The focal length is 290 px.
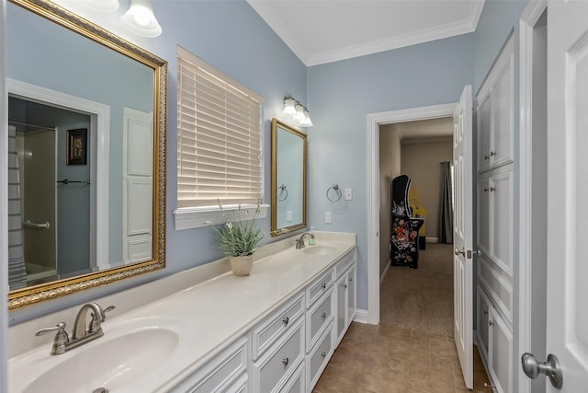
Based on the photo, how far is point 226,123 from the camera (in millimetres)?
1878

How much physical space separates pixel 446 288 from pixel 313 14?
360cm

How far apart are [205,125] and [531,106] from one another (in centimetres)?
159

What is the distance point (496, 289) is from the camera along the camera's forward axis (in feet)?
5.69

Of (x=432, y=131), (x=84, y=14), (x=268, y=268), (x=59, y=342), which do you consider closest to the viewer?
(x=59, y=342)

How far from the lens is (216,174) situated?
5.90 ft

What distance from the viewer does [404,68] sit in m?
2.68

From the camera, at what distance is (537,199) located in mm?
1170

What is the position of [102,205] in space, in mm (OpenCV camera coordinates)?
(-760, 36, 1138)

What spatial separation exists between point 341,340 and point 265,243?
109cm

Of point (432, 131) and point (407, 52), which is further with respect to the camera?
point (432, 131)

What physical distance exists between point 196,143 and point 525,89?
160 centimetres

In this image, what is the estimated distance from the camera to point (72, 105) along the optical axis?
40.9 inches

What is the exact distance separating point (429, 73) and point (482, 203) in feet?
4.18

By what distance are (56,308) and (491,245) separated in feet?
7.32

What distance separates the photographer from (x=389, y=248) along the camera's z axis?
5.14m

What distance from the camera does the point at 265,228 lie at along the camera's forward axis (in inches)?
89.2

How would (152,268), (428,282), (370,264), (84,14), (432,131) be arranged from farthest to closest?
(432,131) → (428,282) → (370,264) → (152,268) → (84,14)

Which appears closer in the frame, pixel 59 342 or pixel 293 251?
pixel 59 342

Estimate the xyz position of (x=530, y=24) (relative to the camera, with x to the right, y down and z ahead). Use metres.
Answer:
(0.97, -0.71, 1.18)

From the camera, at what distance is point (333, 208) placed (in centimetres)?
294

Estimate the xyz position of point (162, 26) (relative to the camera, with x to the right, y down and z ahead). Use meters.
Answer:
(-0.64, -0.82, 1.39)

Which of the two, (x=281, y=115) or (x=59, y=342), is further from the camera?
(x=281, y=115)
